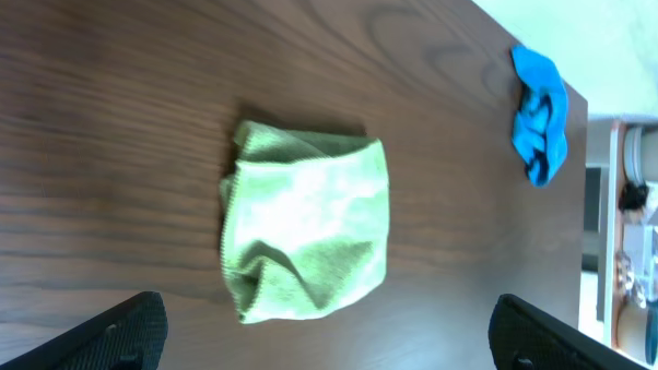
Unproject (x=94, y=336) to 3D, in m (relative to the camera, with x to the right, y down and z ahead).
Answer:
(-0.046, 0.030, 0.068)

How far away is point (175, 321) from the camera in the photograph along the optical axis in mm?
223

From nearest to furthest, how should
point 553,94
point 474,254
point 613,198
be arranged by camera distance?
point 474,254 < point 553,94 < point 613,198

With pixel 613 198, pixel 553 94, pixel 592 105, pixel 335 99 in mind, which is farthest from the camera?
pixel 613 198

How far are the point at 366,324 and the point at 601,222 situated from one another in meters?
1.04

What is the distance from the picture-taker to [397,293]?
37.6 centimetres

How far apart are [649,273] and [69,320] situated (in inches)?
58.48

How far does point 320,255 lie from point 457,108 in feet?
0.95

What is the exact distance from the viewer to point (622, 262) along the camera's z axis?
41.06 inches

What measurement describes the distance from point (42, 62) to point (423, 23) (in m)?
0.35

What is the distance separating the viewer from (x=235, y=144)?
9.74 inches

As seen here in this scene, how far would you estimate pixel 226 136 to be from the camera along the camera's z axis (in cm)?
24.3

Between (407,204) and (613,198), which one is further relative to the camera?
(613,198)

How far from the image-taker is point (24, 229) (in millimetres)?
172

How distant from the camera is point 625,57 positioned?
2.197ft

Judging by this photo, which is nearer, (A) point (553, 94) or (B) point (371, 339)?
(B) point (371, 339)

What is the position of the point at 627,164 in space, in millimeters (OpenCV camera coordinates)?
(911, -63, 1084)

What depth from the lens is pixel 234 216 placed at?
222 mm

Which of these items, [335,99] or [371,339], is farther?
[371,339]

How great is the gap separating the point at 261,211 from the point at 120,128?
0.10 metres

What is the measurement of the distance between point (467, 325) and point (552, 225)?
0.36m

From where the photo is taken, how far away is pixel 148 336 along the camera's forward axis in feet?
0.29

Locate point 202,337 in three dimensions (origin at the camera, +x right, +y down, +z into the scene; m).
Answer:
(-0.085, 0.103, 0.235)
